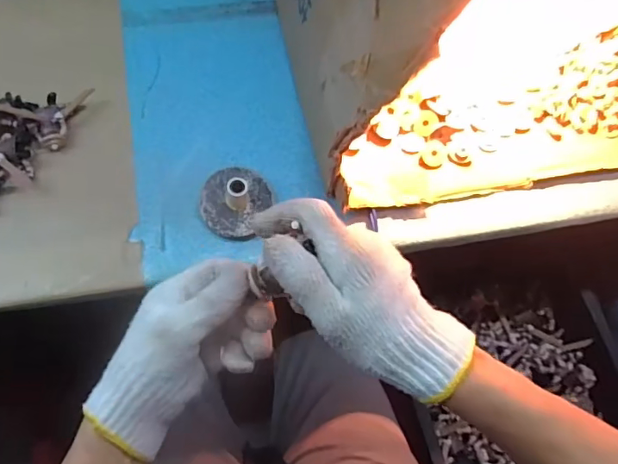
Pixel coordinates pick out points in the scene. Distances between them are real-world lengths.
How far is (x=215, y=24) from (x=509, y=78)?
1.193ft

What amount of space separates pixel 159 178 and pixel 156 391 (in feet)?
0.85

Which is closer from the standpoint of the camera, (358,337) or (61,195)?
(358,337)

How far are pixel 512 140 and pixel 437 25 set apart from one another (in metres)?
0.32

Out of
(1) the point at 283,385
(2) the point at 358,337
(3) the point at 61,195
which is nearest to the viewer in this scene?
(2) the point at 358,337

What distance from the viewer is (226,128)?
55.7 centimetres

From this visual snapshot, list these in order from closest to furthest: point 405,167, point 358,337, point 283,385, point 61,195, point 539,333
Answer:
point 358,337 < point 61,195 < point 405,167 < point 283,385 < point 539,333

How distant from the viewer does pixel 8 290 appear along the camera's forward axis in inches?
18.06

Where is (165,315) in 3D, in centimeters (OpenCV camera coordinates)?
(-10.5, 6.0, 35.0)

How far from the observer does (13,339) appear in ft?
1.99

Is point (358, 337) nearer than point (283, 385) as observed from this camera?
Yes

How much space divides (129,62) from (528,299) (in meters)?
0.69

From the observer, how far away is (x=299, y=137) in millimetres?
560

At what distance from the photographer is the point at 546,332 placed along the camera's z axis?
82.8 cm

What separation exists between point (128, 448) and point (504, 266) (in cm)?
66.3

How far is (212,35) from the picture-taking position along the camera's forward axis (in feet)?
1.92

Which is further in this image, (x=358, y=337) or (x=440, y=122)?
(x=440, y=122)

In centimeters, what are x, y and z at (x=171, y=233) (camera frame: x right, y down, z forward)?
(-14.8, 0.1, 50.7)

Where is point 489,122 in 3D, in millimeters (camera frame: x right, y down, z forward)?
(199, -125, 585)

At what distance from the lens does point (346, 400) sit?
0.68 meters

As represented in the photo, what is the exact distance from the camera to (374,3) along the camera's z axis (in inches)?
14.50

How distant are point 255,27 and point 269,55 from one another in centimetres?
4.5

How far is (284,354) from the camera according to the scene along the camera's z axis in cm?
70.1
